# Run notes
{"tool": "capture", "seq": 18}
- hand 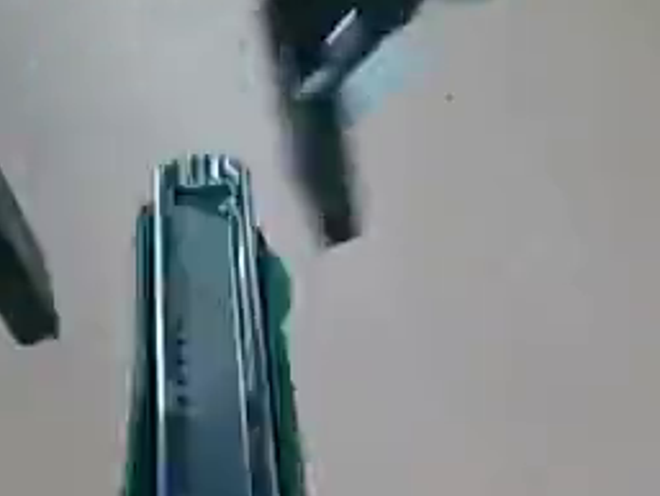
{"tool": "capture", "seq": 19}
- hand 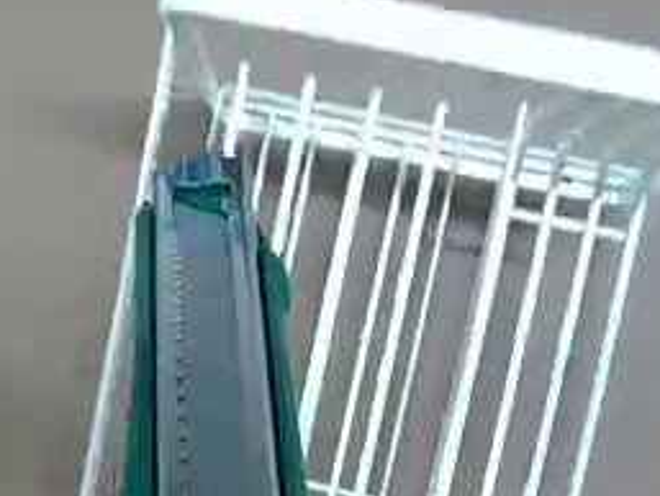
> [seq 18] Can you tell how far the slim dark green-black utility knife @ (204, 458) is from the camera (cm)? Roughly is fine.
16 centimetres
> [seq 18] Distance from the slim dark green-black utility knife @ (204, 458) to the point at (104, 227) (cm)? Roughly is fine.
46 centimetres
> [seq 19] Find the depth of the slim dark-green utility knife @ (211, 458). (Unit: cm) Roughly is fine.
15 centimetres
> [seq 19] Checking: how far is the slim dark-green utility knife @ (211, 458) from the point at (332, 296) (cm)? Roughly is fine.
28 centimetres
